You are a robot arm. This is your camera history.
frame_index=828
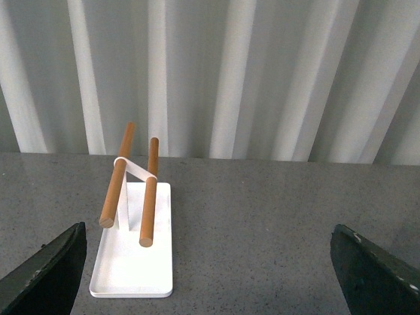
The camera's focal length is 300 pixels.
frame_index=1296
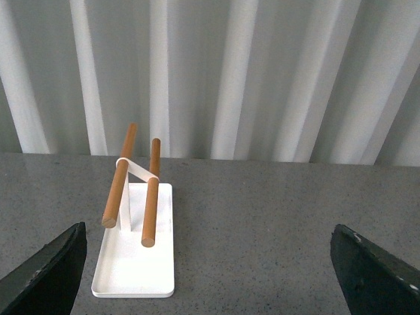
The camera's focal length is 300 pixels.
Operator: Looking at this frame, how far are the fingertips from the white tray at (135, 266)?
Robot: 35.1 centimeters
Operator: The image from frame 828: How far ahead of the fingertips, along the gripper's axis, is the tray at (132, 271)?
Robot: 21.6 centimeters
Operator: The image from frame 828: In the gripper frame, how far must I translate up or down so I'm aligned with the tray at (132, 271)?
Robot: 25.7 centimeters down
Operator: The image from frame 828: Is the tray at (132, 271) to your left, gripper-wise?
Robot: yes
